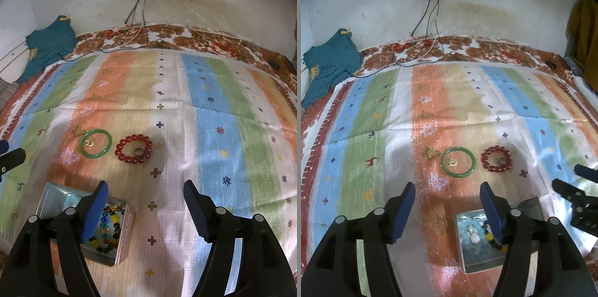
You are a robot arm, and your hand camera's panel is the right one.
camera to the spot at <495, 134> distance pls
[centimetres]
34.2 cm.

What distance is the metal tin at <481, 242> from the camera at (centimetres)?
20.1 cm.

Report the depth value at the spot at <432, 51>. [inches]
25.5 in.

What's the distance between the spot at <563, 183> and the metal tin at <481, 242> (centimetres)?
16.5 cm.

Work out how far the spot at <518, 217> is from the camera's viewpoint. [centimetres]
7.0 cm.

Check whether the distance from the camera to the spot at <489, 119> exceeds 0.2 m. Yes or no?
Yes.

